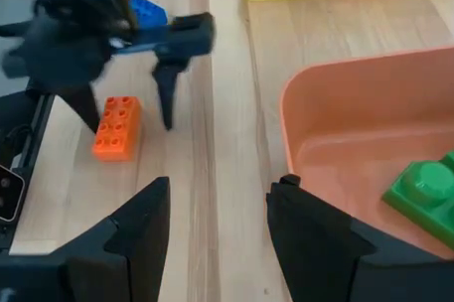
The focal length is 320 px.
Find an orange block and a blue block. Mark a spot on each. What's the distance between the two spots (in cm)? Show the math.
Orange block: pixel (118, 128), depth ~ 30.4 cm
Blue block: pixel (151, 16), depth ~ 38.2 cm
Difference across the image ~ 13.6 cm
Depth difference = 38.2 - 30.4 = 7.8 cm
Straight-line distance = sqrt(difference across the image**2 + depth difference**2) = sqrt(13.6**2 + 7.8**2) = 15.7 cm
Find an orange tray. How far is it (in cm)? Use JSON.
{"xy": [378, 112], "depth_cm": 25.2}
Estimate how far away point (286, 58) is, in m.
0.33
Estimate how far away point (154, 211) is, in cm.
7.8
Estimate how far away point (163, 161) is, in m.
0.30
